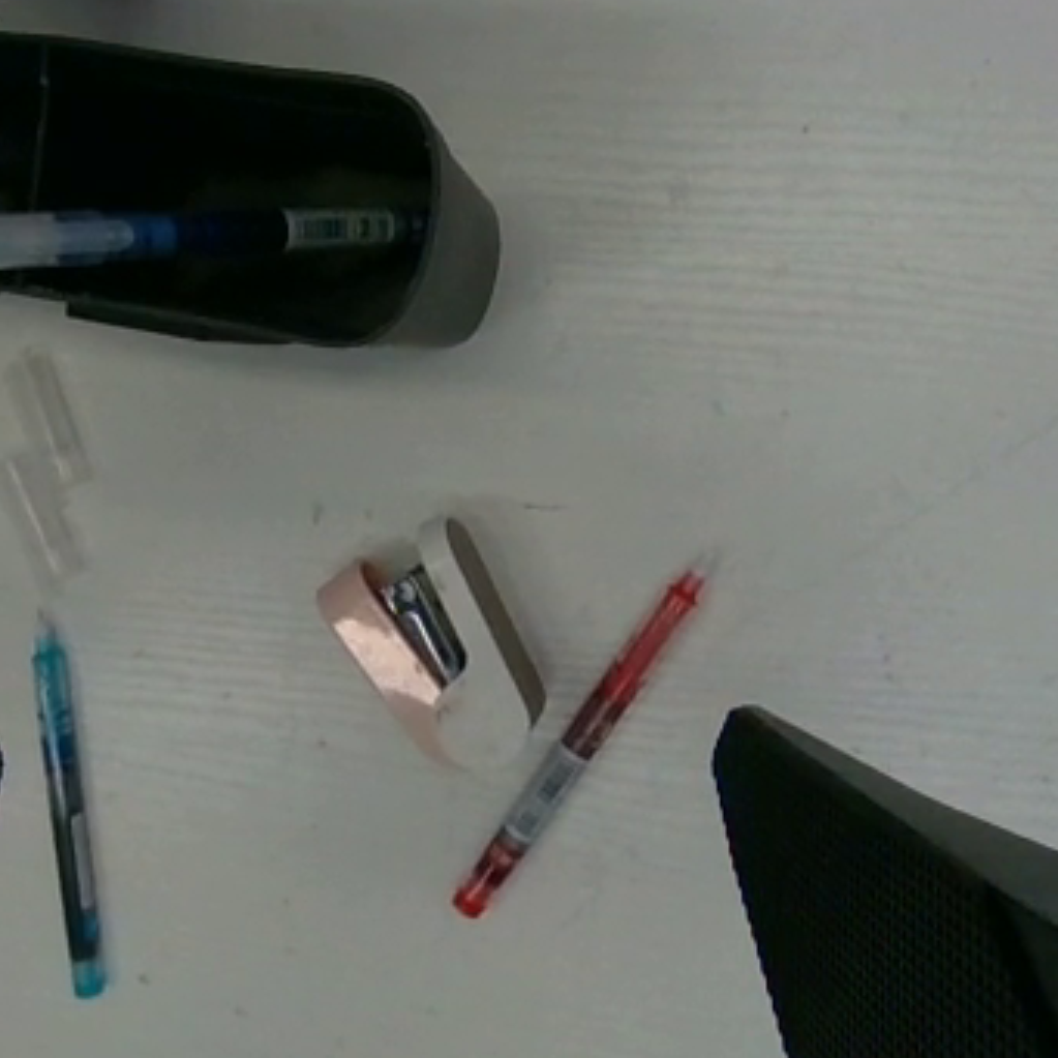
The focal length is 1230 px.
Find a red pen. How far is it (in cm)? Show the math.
Location: (547, 789)
Opposite edges: (462, 914), (704, 560)
Apparent size = √((704 − 462)² + (914 − 560)²) = 429 px
Physical size ≈ 12.0 cm
Distance from the camera = focal length × physical size ÷ apparent size = 1230 × 12.0 ÷ 429 = 34.4 cm
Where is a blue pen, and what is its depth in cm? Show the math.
Location: (51, 662)
Opposite edges: (44, 615), (90, 997)
Apparent size = √((90 − 44)² + (997 − 615)²) = 385 px
Physical size ≈ 12.3 cm
Distance from the camera = focal length × physical size ÷ apparent size = 1230 × 12.3 ÷ 385 = 39.3 cm
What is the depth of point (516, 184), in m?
0.321
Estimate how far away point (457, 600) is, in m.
0.315
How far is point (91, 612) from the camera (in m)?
0.371
